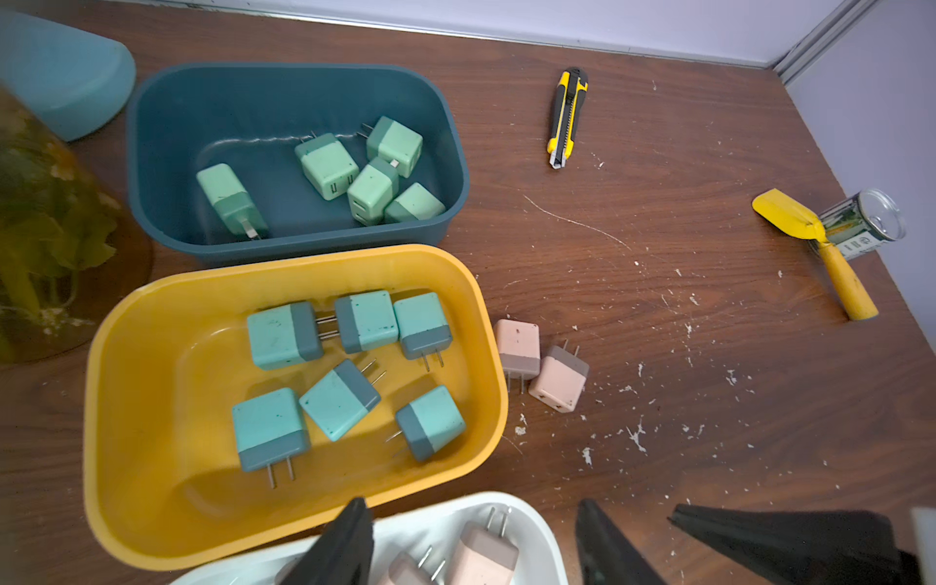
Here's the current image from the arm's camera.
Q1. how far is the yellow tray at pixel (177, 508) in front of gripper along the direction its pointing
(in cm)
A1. 8 cm

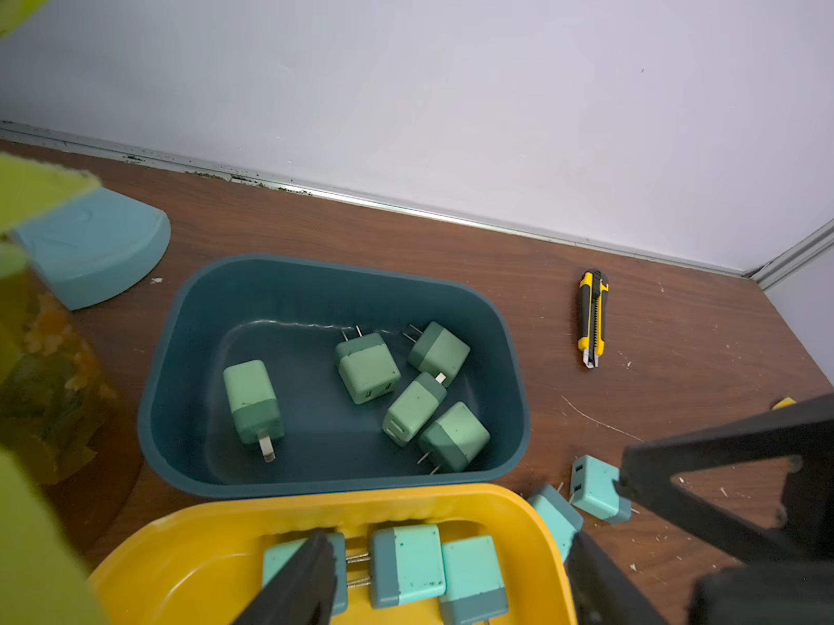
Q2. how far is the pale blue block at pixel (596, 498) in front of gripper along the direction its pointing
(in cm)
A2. 15 cm

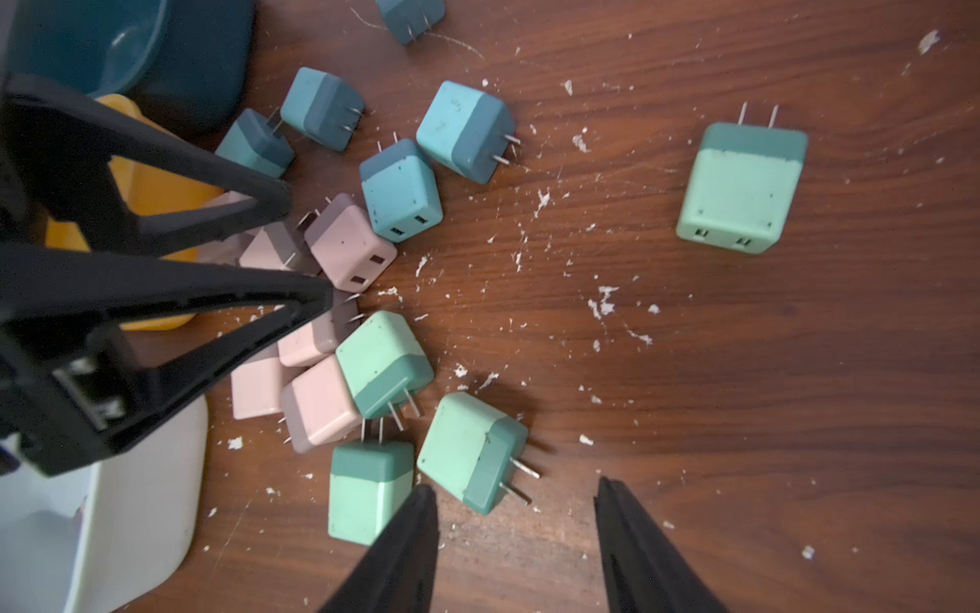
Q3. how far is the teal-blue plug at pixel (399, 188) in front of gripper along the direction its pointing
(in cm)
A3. 17 cm

